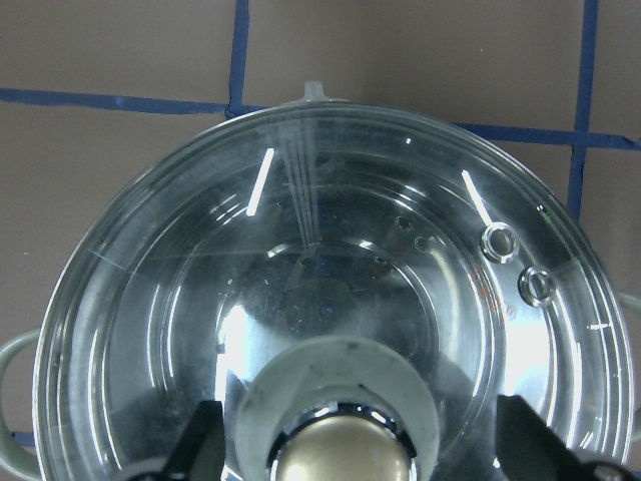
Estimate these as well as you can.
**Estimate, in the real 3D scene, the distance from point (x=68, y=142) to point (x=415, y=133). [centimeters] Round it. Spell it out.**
twenty-five centimetres

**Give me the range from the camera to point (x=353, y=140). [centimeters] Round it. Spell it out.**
nineteen centimetres

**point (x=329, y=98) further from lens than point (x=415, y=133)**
yes

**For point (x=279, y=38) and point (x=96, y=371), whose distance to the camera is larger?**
point (x=279, y=38)

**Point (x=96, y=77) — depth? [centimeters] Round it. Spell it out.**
thirty-two centimetres

